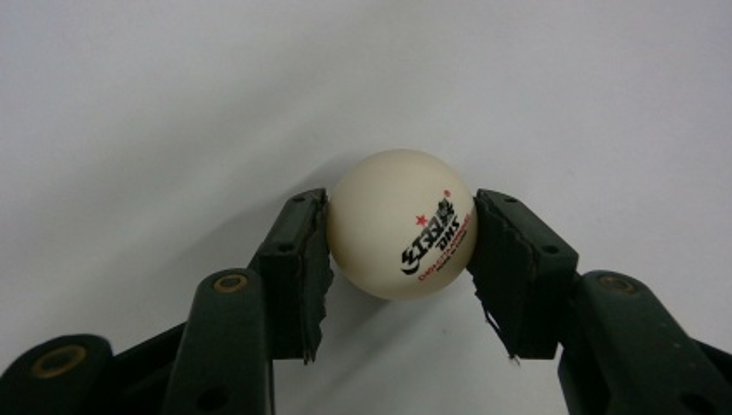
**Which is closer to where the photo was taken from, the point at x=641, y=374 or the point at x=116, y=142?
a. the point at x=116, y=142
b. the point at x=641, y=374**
b

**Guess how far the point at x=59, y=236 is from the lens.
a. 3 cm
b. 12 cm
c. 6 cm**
b

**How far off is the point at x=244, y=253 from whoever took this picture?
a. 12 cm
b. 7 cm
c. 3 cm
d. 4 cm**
a

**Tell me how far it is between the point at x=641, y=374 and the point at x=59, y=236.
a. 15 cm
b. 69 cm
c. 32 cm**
a

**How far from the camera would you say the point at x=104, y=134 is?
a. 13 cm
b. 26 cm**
a

